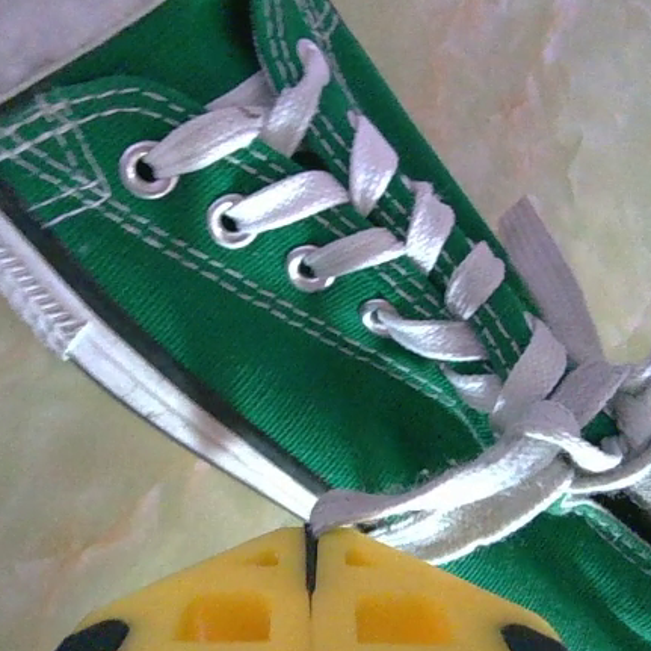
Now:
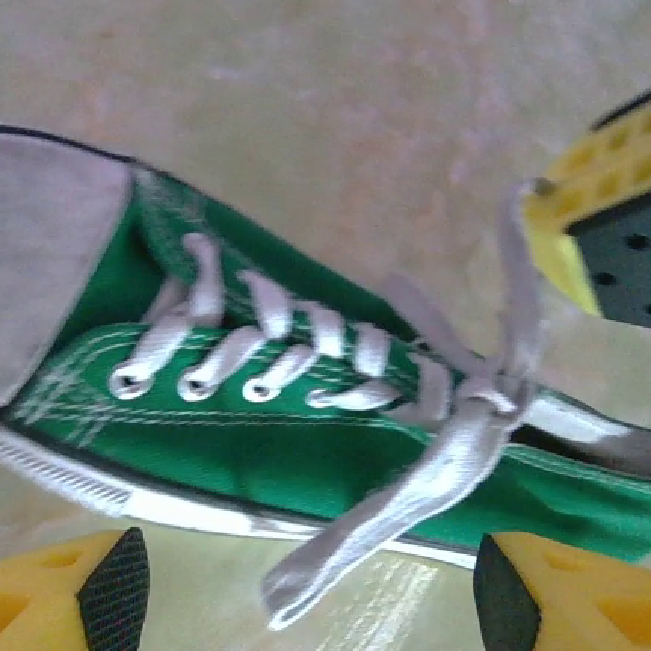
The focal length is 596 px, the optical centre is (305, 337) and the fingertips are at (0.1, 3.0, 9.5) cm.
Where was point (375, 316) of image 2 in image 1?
[488, 239]
